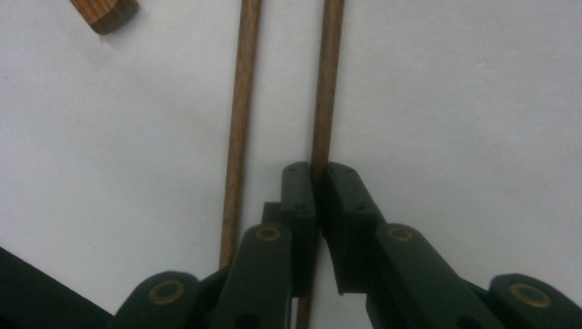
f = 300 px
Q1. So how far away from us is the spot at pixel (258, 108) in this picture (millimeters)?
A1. approximately 105 mm

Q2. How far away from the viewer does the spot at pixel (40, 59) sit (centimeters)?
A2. approximately 10.5 cm

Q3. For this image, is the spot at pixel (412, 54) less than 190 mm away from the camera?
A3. yep

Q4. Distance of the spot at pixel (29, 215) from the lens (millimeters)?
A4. approximately 116 mm

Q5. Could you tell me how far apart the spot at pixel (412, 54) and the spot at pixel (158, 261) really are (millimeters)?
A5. approximately 121 mm

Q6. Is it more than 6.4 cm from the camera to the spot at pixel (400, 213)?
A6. yep

